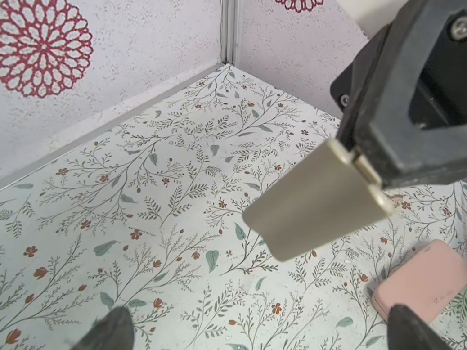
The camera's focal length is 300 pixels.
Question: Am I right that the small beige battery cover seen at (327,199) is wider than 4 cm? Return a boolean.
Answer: false

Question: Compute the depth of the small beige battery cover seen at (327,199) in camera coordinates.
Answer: 8.4 cm

